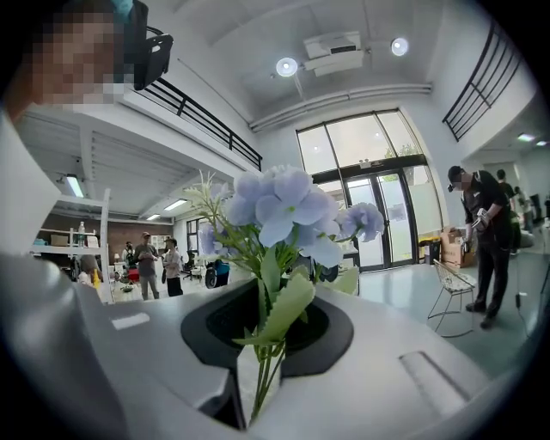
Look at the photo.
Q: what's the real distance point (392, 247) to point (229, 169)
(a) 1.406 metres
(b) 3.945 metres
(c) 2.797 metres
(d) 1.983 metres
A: (b)
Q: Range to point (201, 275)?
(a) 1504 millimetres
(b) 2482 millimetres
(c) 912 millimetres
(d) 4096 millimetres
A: (d)
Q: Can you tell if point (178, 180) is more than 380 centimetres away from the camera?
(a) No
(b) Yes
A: (a)
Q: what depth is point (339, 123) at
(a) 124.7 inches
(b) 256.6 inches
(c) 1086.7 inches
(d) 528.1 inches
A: (a)
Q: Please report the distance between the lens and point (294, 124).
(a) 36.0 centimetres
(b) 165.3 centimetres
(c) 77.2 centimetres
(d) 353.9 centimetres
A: (d)
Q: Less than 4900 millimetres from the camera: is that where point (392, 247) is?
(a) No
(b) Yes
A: (b)
